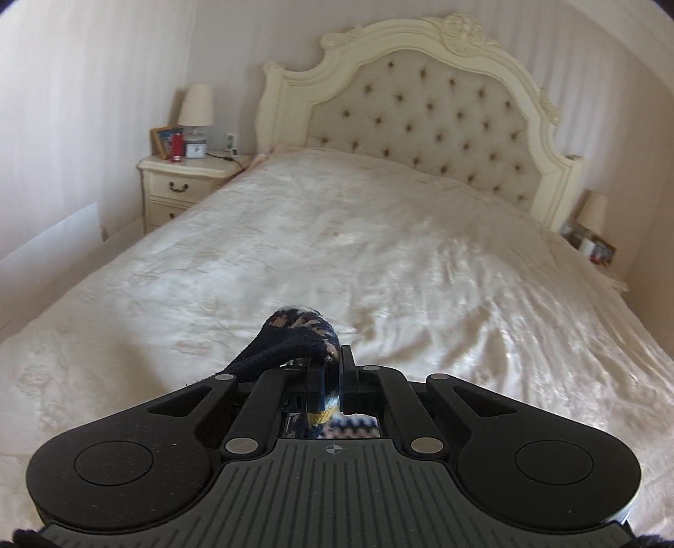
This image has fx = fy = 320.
### I need to know: is the nightstand at (x=185, y=177) nearer the camera than point (x=531, y=334) is?
no

### Find the distance between the headboard at (x=421, y=109) and the camera. Give it in meters.
approximately 1.33 m

### Camera-to-point (x=488, y=58) range, in meters?
approximately 1.12 m

### What's the camera's distance to point (x=356, y=76), in meters?
approximately 1.28 m

### How far from the camera would you say point (x=136, y=212) is, in meters?
approximately 1.40 m

### Point (x=231, y=92) — depth, in meters?
approximately 1.43 m

### Camera distance of point (x=378, y=80), in meters?
approximately 1.28 m

